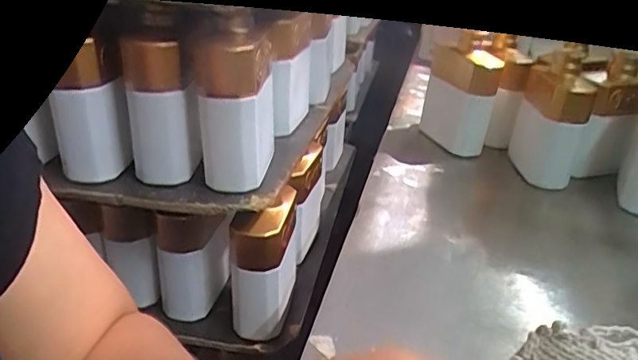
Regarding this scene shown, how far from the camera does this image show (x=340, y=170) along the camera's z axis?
0.958 meters

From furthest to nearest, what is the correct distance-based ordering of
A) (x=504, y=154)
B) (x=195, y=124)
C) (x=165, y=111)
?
(x=504, y=154) > (x=195, y=124) > (x=165, y=111)

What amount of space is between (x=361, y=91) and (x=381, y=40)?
12.2 centimetres

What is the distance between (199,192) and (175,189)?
2.1 cm

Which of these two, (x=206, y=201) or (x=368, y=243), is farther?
(x=368, y=243)

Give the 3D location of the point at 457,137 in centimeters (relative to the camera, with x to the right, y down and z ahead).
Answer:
(17.6, -5.4, 69.7)

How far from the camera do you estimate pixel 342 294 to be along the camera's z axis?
0.570 meters

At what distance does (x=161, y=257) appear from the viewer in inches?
22.61

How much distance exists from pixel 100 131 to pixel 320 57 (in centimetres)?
34.4

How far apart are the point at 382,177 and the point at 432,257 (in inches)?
6.41

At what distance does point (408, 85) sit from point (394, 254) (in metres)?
0.380

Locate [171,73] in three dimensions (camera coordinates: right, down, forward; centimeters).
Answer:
(-12.3, -8.9, 45.7)

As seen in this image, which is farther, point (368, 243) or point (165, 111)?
point (368, 243)

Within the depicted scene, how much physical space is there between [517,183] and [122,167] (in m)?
0.416

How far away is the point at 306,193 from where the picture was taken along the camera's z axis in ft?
2.144

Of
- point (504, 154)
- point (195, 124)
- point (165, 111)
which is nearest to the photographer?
point (165, 111)

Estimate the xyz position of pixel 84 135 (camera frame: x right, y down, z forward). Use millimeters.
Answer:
(-207, -40, 483)

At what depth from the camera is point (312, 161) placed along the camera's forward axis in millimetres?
650

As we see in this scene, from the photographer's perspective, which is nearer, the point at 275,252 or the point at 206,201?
the point at 206,201

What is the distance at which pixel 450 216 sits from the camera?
0.606 metres

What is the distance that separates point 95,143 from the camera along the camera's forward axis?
48.5 cm

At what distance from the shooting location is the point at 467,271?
0.497 meters

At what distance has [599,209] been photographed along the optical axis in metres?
0.578
